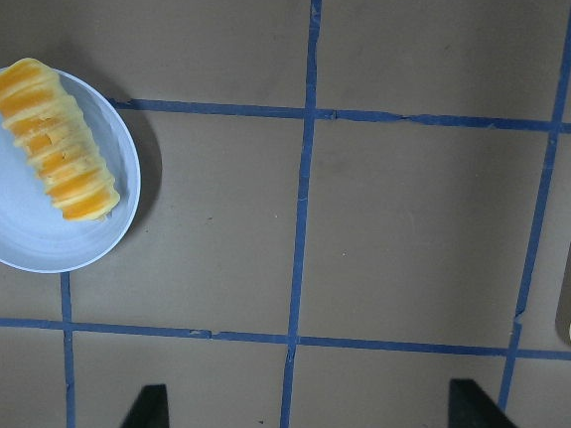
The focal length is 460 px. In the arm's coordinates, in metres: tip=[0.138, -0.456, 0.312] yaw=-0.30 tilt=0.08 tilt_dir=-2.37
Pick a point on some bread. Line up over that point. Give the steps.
Bread: pixel (55, 142)
Spot straight below the gripper: (295, 232)
Gap right in the image ~ -0.213 m
Gap up in the image ~ 0.093 m
Image right, in the arm's axes = (cos(yaw), sin(yaw)) = (cos(-0.30), sin(-0.30)) = (0.955, -0.296)
Image up, in the arm's axes = (-sin(yaw), cos(yaw)) = (0.296, 0.955)
Move = gap right * image right + gap up * image up = -0.213 * (0.955, -0.296) + 0.093 * (0.296, 0.955) = (-0.176, 0.152) m
New position = tip + move = (0.138, -0.456) + (-0.176, 0.152) = (-0.038, -0.304) m
Distance to move = sqrt((-0.176)**2 + 0.152**2) = 0.233 m
Lined up before moving (within 0.02 m)? 0.233 >= 0.02, so no
